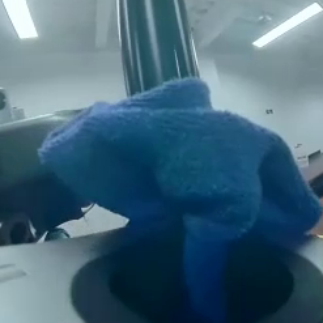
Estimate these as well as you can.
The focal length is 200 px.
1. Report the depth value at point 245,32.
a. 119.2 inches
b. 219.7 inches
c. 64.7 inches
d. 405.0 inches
a. 119.2 inches
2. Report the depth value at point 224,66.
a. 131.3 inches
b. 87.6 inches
a. 131.3 inches
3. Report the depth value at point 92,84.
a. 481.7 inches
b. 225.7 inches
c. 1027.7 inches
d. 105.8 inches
d. 105.8 inches
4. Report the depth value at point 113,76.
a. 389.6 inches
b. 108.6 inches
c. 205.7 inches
b. 108.6 inches
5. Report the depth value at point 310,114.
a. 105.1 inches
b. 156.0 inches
b. 156.0 inches
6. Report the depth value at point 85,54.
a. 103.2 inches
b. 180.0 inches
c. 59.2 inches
a. 103.2 inches
